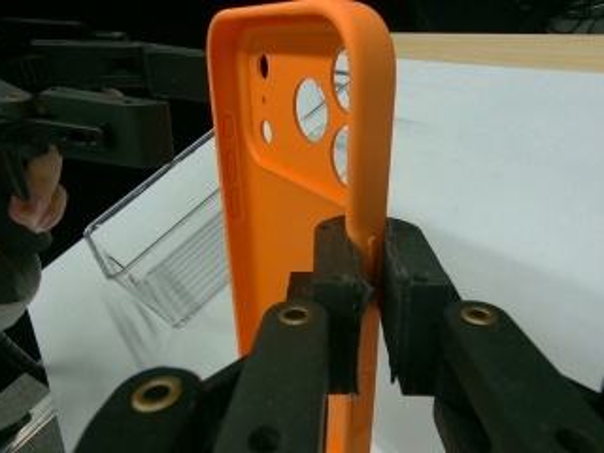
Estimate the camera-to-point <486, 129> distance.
34 centimeters
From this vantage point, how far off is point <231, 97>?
12 centimeters
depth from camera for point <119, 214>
51 centimeters
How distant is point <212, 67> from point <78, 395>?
32 centimeters
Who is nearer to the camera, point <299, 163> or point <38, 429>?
point <299, 163>
